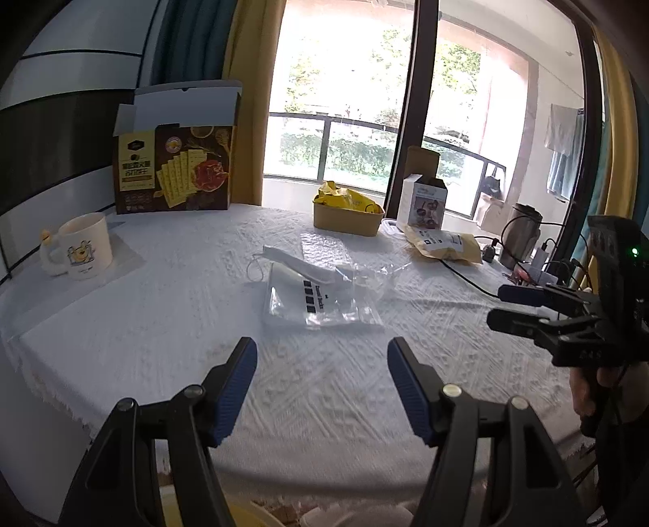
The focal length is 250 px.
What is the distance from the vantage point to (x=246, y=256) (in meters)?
0.399

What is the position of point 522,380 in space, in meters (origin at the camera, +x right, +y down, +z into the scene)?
(0.257, 0.132, 0.219)

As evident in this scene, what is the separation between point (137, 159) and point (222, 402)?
643mm

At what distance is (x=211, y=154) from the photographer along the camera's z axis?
0.498 meters

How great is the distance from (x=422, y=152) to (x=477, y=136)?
2089mm

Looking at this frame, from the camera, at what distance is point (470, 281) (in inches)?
15.98

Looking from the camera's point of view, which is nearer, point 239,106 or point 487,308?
point 487,308

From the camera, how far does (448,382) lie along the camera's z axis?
0.739 feet

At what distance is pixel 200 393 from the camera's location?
0.073m

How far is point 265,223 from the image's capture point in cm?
53.6

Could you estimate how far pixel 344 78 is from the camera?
1.686 meters

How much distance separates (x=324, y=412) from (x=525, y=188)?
2539mm

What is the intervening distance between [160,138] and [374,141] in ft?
6.414

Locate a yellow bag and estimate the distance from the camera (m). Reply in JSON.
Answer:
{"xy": [344, 196], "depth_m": 0.539}

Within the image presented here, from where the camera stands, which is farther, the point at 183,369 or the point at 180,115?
the point at 180,115

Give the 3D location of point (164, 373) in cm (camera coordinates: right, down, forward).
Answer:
(-14.8, 9.2, 19.0)

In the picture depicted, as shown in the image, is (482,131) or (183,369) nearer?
(183,369)

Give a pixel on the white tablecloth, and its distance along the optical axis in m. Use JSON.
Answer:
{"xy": [308, 388], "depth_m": 0.210}

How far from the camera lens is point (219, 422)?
2.63 inches
